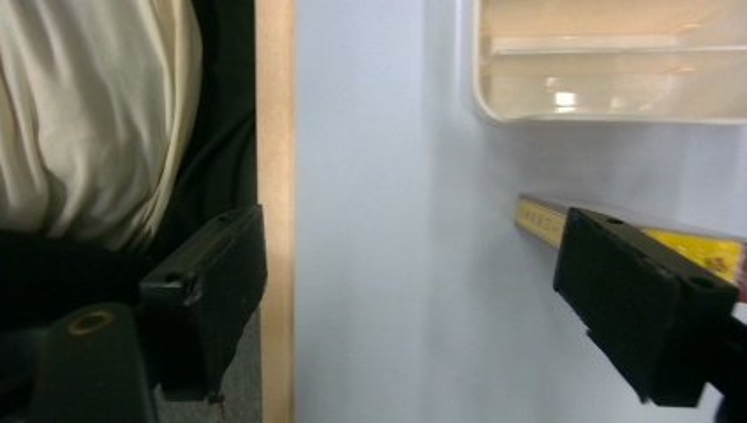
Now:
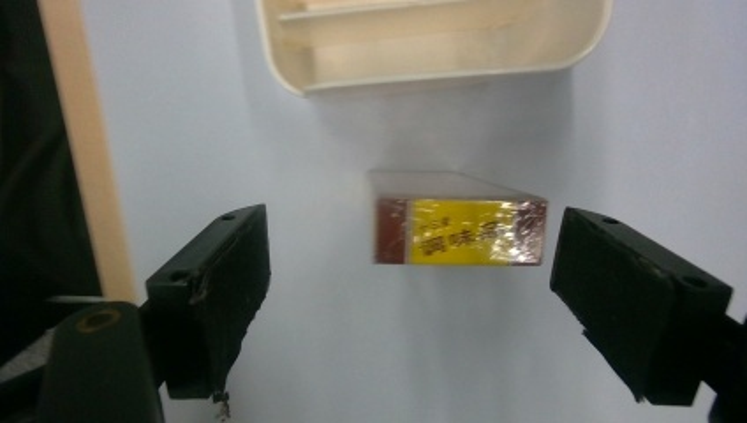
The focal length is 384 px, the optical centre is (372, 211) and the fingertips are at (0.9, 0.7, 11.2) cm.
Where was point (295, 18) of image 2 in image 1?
[513, 53]
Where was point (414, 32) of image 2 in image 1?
[593, 73]
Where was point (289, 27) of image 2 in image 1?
[495, 59]
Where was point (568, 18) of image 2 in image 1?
out of view
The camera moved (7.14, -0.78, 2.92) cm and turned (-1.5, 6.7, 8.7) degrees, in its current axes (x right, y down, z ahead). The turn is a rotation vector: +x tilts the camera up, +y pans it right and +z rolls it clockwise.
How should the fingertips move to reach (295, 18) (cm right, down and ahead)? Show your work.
Match in image 1: (513, 53)
Lens distortion: small
With the camera's turn undone = (513, 53) rotated by (1.5, -6.7, -8.7) degrees = (440, 30)
Disparity in x = 440 − 295 = 145 px
Pixels from centre = 440 − 372 = 68 px
Depth = (focal length × move right − pixels from centre × move ahead) / disparity = (384 × 7.14 − 68 × 2.92) / 145 = (2741.76 − 198.56) / 145 = 2543.2 / 145 = 17.5 cm
Right of the camera = (x − centre x) × depth / focal length = (295 − 372) × 17.5 / 384 = -3.5 cm
Down from the camera = (y − centre y) × depth / focal length = (18 − 211) × 17.5 / 384 = -8.8 cm
Offset = (right, down, depth) − fingertips = (-3.5, -8.8, 17.5) − (0.9, 0.7, 11.2) = (-4.4, -9.5, 6.3) cm
Between the fingers? no
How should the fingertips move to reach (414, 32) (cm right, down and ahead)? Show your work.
Match in image 1: (593, 73)
Lens distortion: small
With the camera's turn undone = (593, 73) rotated by (1.5, -6.7, -8.7) degrees = (516, 42)
Disparity in x = 516 − 414 = 102 px
Pixels from centre = 516 − 372 = 144 px
Depth = (focal length × move right − pixels from centre × move ahead) / disparity = (384 × 7.14 − 144 × 2.92) / 102 = (2741.76 − 420.48) / 102 = 2321.28 / 102 = 22.8 cm
Right of the camera = (x − centre x) × depth / focal length = (414 − 372) × 22.8 / 384 = 2.5 cm
Down from the camera = (y − centre y) × depth / focal length = (32 − 211) × 22.8 / 384 = -10.6 cm
Offset = (right, down, depth) − fingertips = (2.5, -10.6, 22.8) − (0.9, 0.7, 11.2) = (1.6, -11.3, 11.6) cm
Between the fingers? no
